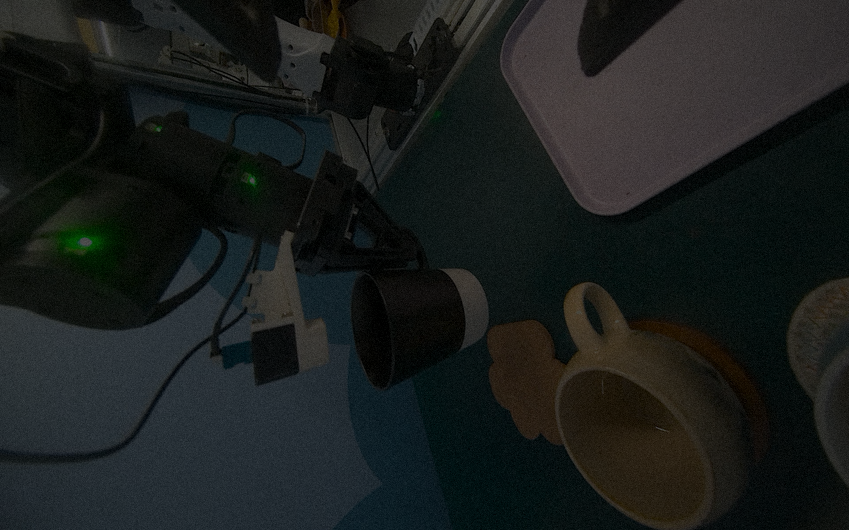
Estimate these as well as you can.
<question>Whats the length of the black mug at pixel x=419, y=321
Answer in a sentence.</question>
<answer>The longest side of the black mug at pixel x=419, y=321 is approximately 0.126 m.</answer>
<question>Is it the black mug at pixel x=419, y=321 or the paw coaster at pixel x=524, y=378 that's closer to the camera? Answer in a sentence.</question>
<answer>Looking at the black mug at pixel x=419, y=321 and the paw coaster at pixel x=524, y=378, the camera sits closer to the black mug.</answer>
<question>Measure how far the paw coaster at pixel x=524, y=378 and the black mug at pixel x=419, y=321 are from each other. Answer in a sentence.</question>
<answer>Measured point to point, the paw coaster at pixel x=524, y=378 and the black mug at pixel x=419, y=321 are 0.179 m apart.</answer>
